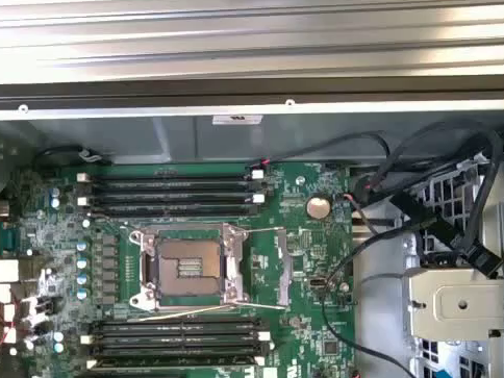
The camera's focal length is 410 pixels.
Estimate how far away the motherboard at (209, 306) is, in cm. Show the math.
Physical size: about 28.9 cm
Edges: (15, 320), (350, 296)
Apparent size = sqrt((350 - 15)^2 + (320 - 296)^2) = 336 px
Distance from the camera = focal length * physical size / apparent size = 410 * 28.9 / 336 = 35.3 cm
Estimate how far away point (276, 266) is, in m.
0.36
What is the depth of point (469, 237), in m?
0.27
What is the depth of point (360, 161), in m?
0.36
